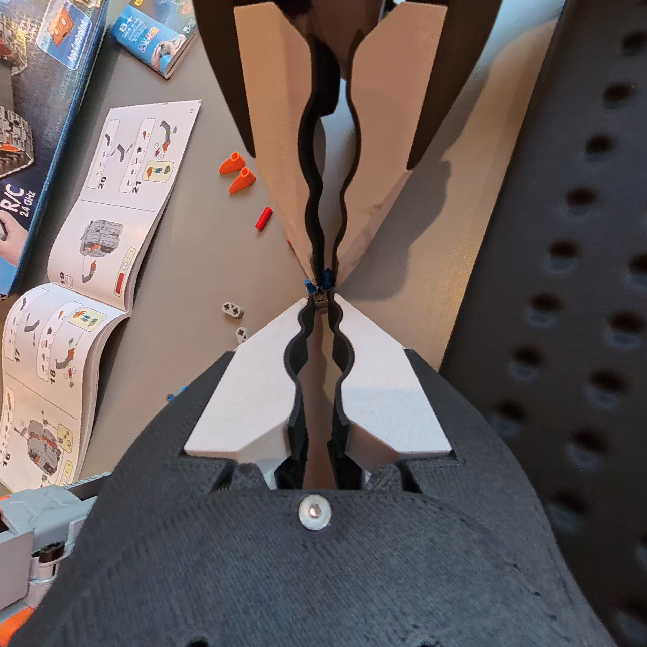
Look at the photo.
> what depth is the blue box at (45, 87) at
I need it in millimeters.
244mm
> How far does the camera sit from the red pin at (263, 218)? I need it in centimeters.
17.9cm
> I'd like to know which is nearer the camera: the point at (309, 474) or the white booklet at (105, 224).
The point at (309, 474)
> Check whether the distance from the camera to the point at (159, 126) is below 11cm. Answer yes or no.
No
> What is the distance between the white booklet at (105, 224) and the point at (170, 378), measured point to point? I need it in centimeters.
15.6cm
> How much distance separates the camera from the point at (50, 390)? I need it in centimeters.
21.8cm
